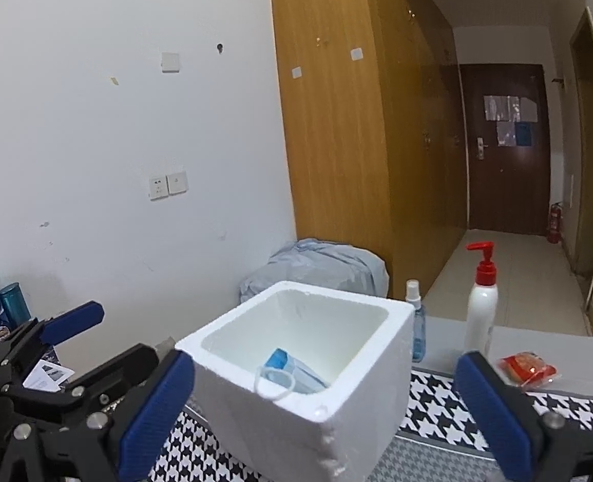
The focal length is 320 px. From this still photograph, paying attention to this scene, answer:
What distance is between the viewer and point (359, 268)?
143.6cm

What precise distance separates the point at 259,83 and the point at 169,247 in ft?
3.114

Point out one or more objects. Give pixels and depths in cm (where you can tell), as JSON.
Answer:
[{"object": "red packet", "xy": [527, 367], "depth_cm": 32.6}, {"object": "blue spray bottle", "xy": [417, 324]}, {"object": "white pump bottle", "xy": [481, 308], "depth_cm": 33.0}, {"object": "blue face mask", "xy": [296, 375]}]

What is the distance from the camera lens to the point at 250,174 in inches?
60.84

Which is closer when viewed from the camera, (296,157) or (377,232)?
(377,232)

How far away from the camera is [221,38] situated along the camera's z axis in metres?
1.278

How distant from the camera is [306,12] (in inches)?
54.27

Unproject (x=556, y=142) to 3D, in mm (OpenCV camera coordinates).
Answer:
(2870, -1182, 2506)

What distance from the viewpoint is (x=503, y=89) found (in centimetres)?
272.7

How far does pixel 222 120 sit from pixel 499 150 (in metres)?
3.174

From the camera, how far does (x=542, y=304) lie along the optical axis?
165.8 centimetres

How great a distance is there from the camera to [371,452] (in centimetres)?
24.9

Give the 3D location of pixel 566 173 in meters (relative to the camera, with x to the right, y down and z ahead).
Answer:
(2.832, -0.791, 2.381)

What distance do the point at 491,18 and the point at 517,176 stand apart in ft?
6.320

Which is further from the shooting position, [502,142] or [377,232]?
[502,142]

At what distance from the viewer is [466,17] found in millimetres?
2473

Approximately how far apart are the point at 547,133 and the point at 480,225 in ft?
4.774

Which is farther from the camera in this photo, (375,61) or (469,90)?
(469,90)
